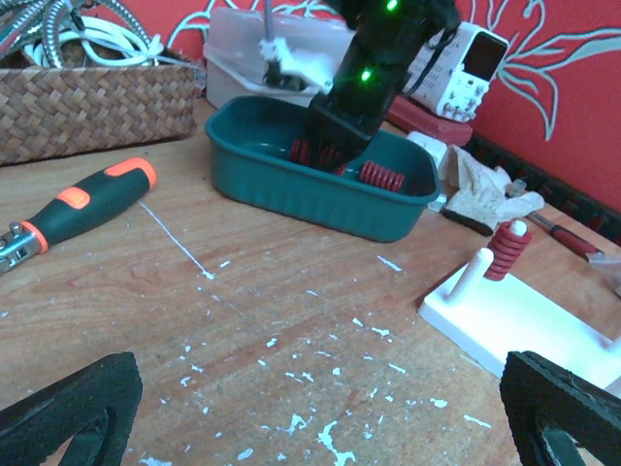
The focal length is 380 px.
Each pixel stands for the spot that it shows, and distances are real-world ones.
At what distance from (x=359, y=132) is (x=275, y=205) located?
0.108 meters

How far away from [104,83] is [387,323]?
34.2 cm

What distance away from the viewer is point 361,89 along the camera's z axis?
332 mm

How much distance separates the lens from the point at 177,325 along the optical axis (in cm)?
25.9

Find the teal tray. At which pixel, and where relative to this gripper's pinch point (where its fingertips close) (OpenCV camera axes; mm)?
[290, 194], offset (-26, -75, 269)

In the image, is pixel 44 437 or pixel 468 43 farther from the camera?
pixel 468 43

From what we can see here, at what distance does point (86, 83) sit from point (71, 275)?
0.619 feet

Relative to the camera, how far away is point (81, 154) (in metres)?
0.387

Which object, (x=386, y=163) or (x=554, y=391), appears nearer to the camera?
(x=554, y=391)

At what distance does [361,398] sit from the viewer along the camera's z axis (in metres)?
0.249

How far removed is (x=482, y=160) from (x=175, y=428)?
693 millimetres

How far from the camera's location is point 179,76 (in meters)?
0.403

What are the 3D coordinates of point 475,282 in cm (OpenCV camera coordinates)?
(12.7, 3.5, 30.2)

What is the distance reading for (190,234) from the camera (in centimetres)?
33.5

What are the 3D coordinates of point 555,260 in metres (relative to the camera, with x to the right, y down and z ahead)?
(0.289, 0.028, 0.455)

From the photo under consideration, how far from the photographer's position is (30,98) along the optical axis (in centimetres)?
32.2

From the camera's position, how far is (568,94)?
62.0 cm

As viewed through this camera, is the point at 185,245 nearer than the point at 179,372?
No
